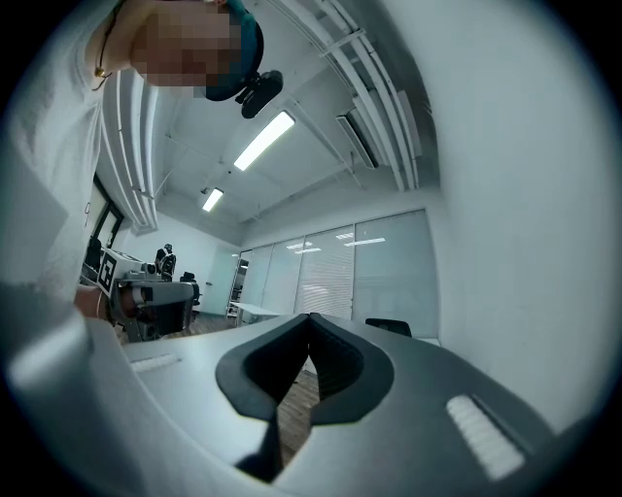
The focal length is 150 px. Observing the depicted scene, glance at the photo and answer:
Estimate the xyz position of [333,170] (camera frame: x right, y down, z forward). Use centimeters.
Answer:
(41.4, -144.3, 261.9)

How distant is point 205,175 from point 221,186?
525mm

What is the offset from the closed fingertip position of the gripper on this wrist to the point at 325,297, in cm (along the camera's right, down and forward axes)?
(21.3, 77.7, 216.0)

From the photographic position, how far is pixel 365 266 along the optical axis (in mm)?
2039

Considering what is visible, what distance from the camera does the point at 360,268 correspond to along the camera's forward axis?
6.835 ft

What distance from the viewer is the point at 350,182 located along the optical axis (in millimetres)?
2768

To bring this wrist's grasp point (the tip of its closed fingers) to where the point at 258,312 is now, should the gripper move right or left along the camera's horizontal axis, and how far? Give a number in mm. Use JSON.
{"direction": "left", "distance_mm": 992}

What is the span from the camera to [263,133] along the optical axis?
1.495 meters

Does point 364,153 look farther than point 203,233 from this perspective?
No

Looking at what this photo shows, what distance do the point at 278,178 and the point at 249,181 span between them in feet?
2.383

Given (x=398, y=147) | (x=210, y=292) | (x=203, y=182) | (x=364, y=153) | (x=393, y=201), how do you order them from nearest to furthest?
(x=398, y=147)
(x=364, y=153)
(x=393, y=201)
(x=203, y=182)
(x=210, y=292)

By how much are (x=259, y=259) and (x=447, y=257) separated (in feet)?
12.892

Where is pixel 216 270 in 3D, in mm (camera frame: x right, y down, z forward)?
(-2968, 767, 4054)

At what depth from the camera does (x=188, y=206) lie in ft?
11.462

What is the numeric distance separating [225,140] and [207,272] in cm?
360.3

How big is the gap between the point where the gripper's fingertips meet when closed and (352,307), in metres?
2.088

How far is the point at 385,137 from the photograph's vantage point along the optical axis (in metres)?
1.369

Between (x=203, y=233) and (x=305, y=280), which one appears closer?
(x=305, y=280)

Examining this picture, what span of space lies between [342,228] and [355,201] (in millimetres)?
560

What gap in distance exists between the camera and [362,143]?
160.2cm

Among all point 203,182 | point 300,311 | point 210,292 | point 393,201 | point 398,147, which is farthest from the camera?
point 210,292

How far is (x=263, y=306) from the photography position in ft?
10.189

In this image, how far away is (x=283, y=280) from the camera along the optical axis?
301.9cm

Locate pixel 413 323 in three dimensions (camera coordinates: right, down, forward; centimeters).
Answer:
(118.9, 91.9, 140.6)

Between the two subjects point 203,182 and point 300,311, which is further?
point 203,182

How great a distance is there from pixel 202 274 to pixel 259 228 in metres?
2.217

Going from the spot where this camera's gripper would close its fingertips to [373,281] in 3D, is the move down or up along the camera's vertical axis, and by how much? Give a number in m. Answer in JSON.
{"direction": "down", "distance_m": 0.445}
